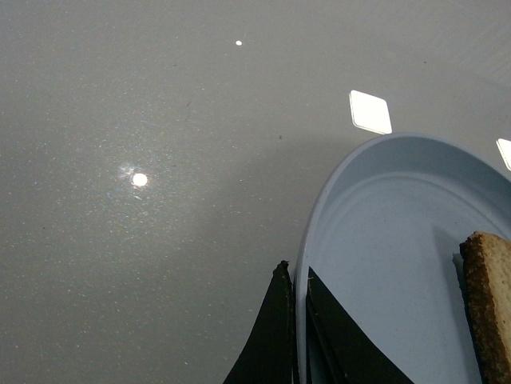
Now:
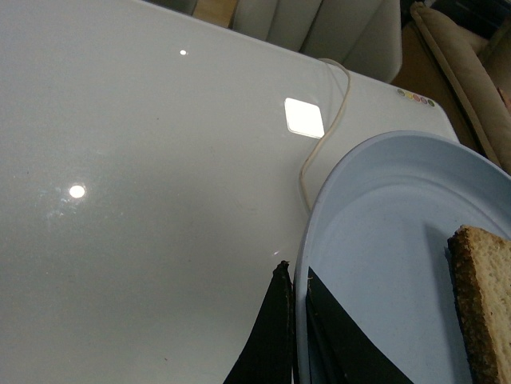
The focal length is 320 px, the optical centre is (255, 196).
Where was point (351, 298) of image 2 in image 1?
moved
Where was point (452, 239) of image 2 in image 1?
moved
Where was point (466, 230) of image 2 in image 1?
moved
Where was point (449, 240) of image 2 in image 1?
moved
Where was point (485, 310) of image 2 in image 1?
moved
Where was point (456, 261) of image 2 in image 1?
moved
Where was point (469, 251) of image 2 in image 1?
moved
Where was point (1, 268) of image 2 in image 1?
hidden
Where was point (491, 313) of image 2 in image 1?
moved
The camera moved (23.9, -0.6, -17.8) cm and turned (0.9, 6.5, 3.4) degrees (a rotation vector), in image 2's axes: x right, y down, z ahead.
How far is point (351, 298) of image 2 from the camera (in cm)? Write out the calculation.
In image 1: it moved, so can't triangulate
Estimated depth ≈ 11.8 cm
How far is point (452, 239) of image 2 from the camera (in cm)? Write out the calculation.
In image 1: it moved, so can't triangulate
Estimated depth ≈ 15.9 cm
